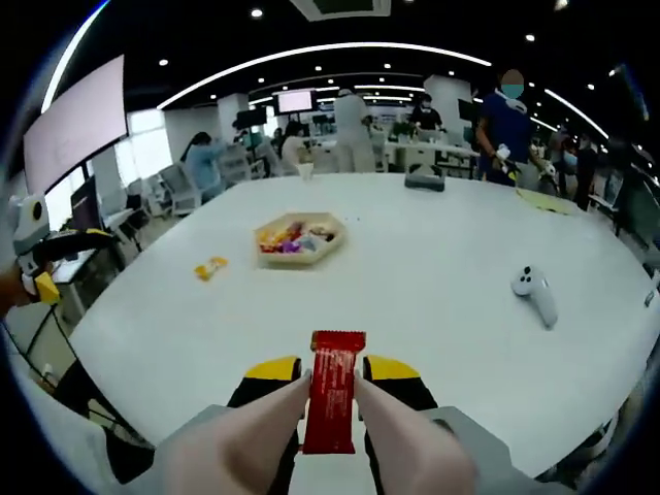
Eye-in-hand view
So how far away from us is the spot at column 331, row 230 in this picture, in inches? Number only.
20.1

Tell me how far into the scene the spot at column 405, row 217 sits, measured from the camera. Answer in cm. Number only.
57.8

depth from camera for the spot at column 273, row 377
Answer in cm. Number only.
8.4

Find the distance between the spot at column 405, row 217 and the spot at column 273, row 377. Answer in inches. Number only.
22.3

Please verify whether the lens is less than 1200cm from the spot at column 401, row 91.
Yes.

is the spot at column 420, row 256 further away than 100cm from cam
No.

